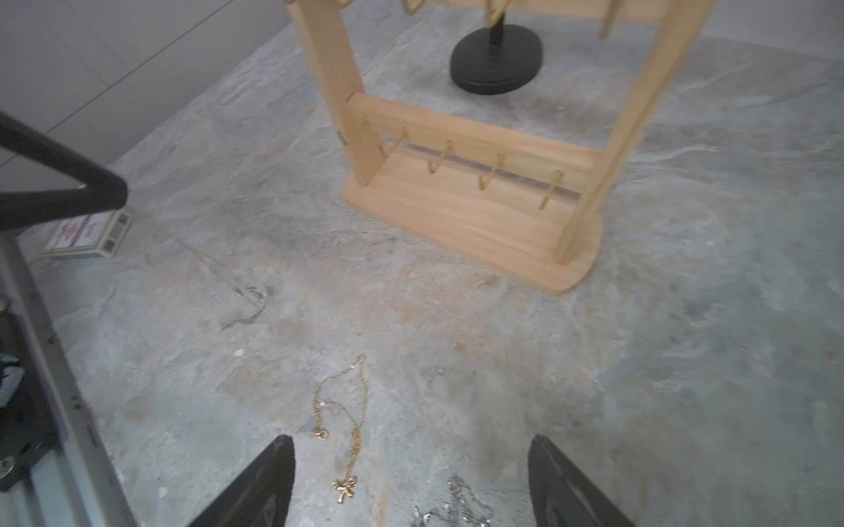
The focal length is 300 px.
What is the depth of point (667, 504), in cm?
18.1
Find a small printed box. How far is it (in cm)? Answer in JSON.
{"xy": [87, 231], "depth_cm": 37.5}
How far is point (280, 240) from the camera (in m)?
0.333
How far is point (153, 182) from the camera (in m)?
0.427
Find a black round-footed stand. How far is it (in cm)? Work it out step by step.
Pixel: (496, 62)
Edge pixels: (456, 85), (536, 34)
Size in pixels = √((536 - 456)² + (85 - 34)²) = 95 px
Real size ≈ 12.3 cm
Distance from the camera = focal length × real size / size in pixels = 300 × 12.3 / 95 = 38.8 cm
